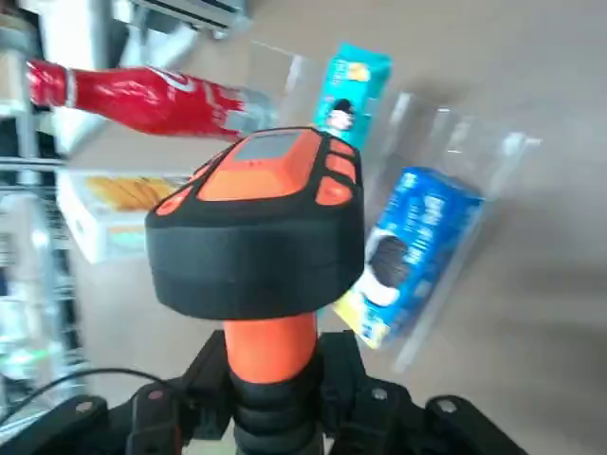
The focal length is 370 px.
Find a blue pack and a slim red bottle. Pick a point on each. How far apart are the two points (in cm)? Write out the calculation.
Blue pack: at (417, 248), depth ≈ 33.0 cm
Slim red bottle: at (143, 98), depth ≈ 27.1 cm
Gap across the image ≈ 24.9 cm
Depth gap = 33.0 - 27.1 = 5.9 cm
Total distance = sqrt(gap across the image^2 + depth gap^2) = sqrt(24.9^2 + 5.9^2) = 25.6 cm
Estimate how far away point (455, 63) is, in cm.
37.3
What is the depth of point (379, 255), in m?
0.359
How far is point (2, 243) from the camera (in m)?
1.540
